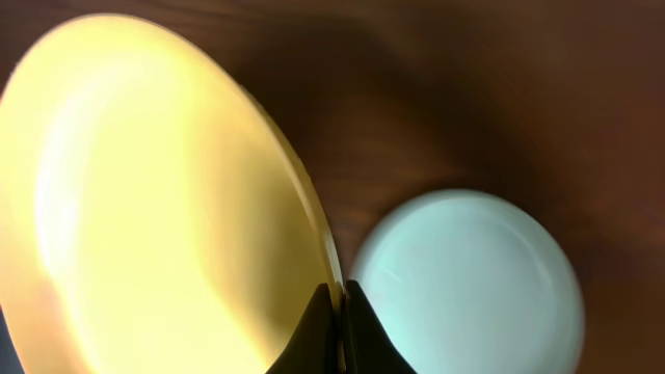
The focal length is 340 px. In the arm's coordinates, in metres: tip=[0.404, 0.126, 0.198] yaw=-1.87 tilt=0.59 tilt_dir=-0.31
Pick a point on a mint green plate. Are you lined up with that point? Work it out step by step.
Mint green plate: pixel (462, 271)
Where the gripper would land: (328, 261)
Error right in the image: about 0.118 m
Error up in the image: about -0.009 m
Image right, in the arm's axes = (cos(yaw), sin(yaw)) = (cos(-1.87), sin(-1.87)) = (-0.295, -0.956)
Image up, in the arm's axes = (-sin(yaw), cos(yaw)) = (0.956, -0.295)
Move = error right * image right + error up * image up = 0.118 * (-0.295, -0.956) + (-0.009) * (0.956, -0.295) = (-0.043, -0.110) m
Goal = tip + move = (0.404, 0.126) + (-0.043, -0.110) = (0.361, 0.016) m
Distance to move = sqrt((-0.043)^2 + (-0.110)^2) = 0.118 m
Lined up (within 0.02 m)? 0.118 >= 0.02, so no
